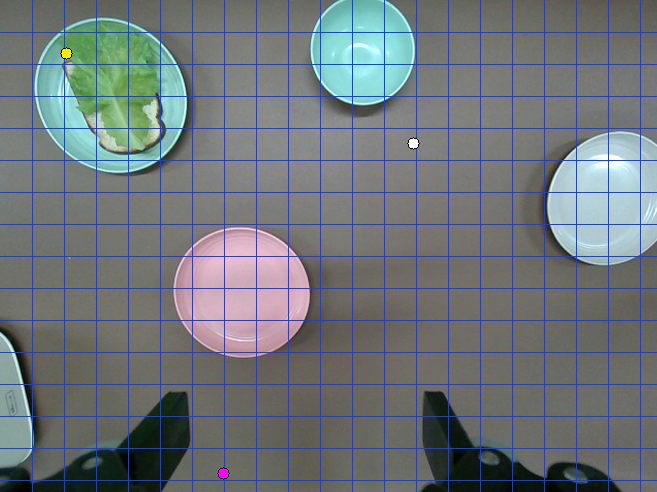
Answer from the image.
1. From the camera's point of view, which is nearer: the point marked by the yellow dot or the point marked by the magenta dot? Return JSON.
{"answer": "point marked by the yellow dot"}
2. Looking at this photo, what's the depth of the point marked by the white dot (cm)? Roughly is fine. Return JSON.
{"answer_cm": 58}
